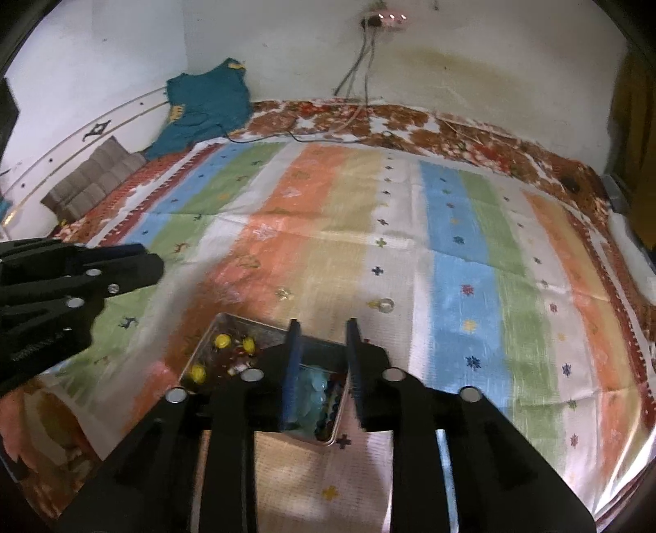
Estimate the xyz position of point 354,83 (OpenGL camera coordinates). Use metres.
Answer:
(0.112, 0.748, -0.822)

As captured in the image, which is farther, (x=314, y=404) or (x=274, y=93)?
(x=274, y=93)

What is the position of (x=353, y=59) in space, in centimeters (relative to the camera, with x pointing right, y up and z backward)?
(10.4, 82.5, -74.3)

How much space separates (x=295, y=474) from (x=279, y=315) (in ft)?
0.627

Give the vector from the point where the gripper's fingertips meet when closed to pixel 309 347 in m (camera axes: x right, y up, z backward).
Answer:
(-0.017, -0.037, -0.099)

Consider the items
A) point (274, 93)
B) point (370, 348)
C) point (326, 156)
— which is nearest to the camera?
point (370, 348)

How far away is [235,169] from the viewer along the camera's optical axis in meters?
0.578

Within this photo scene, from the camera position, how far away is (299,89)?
89.3 centimetres

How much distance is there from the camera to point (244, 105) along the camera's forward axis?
85.0cm

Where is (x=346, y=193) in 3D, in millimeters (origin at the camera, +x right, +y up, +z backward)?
(40, 151, -494)

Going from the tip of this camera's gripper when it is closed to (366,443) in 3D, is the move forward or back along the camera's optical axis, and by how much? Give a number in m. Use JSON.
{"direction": "forward", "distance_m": 0.066}

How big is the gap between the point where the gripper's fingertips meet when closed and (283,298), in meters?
0.206

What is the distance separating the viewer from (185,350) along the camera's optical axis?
0.254 metres

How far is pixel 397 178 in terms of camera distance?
1.791 ft

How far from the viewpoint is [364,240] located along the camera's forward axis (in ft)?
1.300

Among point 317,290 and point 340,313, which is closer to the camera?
point 340,313

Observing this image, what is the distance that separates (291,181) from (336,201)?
0.124 meters

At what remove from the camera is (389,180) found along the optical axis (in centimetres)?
53.5

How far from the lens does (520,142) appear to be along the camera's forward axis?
70.0 cm

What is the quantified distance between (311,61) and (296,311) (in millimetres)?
1026

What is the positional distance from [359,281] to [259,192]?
0.982 feet

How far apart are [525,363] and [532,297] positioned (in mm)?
132

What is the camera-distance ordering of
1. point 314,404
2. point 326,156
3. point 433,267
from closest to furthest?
1. point 314,404
2. point 433,267
3. point 326,156

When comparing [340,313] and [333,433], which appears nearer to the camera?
[333,433]

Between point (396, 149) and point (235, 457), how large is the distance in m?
0.785

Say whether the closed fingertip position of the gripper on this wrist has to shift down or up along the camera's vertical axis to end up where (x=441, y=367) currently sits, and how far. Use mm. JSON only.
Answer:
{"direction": "down", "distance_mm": 77}

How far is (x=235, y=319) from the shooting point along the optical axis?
235mm
